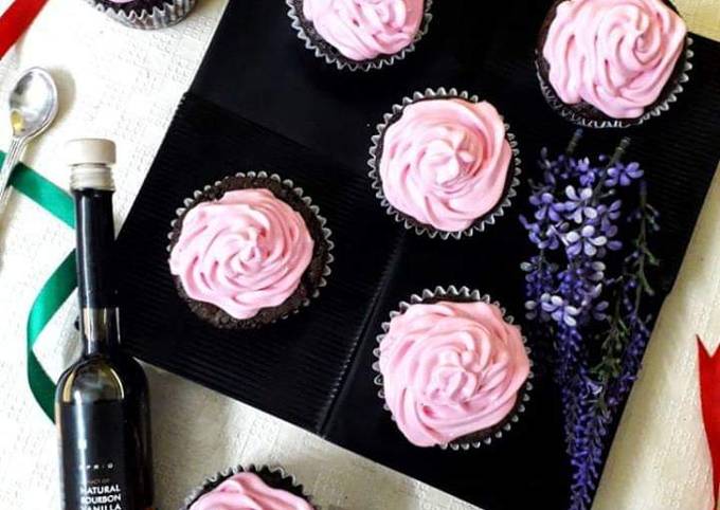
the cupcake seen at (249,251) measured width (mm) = 69
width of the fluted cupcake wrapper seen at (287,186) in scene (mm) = 66
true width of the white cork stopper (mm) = 22
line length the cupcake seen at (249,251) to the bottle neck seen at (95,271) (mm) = 63
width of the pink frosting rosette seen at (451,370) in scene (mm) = 62
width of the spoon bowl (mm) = 22
